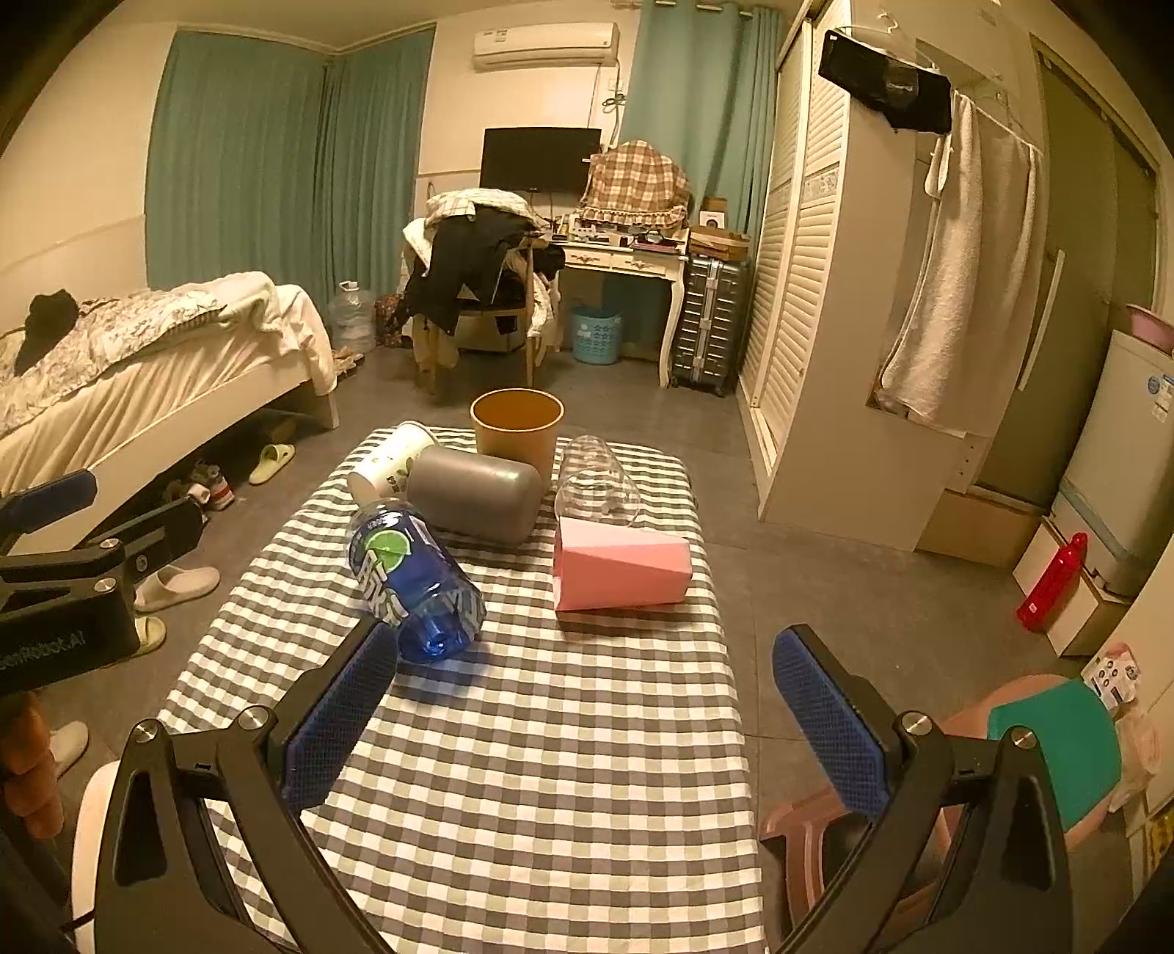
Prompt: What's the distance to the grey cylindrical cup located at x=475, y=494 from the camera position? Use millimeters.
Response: 354 mm

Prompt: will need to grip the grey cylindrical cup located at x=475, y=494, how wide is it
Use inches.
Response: 2.6 in

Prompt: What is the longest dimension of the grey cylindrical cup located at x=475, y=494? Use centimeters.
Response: 11.3 cm

